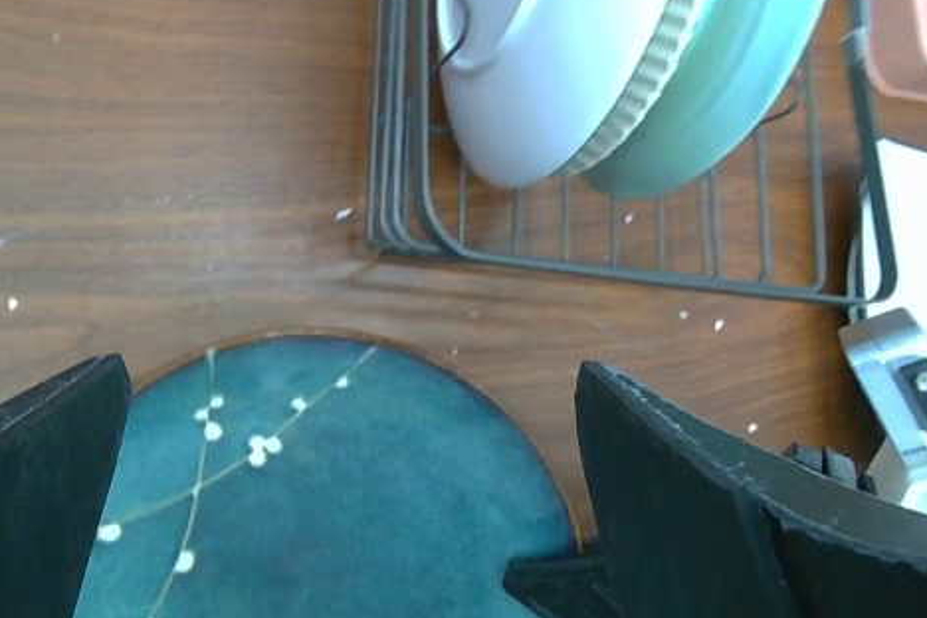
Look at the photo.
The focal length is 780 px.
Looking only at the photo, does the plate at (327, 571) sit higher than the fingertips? No.
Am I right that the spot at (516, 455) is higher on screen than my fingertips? No.
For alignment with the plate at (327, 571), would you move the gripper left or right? That's left.
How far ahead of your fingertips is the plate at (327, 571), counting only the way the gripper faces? Approx. 3 centimeters.
